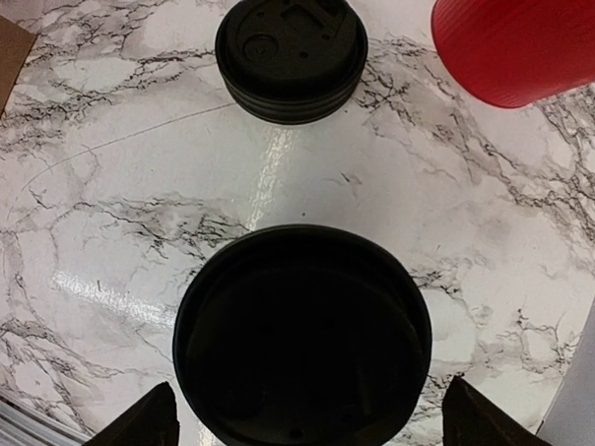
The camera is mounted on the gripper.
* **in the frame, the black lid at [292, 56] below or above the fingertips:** above
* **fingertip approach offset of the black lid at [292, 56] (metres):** 0.124
